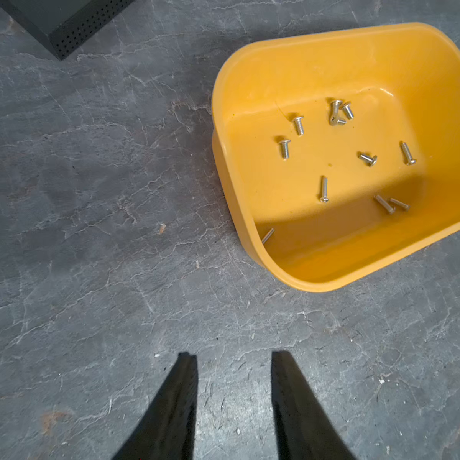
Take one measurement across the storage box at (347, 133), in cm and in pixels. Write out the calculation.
Actual size: about 16.2 cm
Endpoints: (312, 34), (393, 262)
Size in the image = sqrt((393 - 312)^2 + (262 - 34)^2) = 242 px
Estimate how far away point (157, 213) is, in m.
0.21
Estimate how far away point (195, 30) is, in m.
0.24
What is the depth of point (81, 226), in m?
0.19
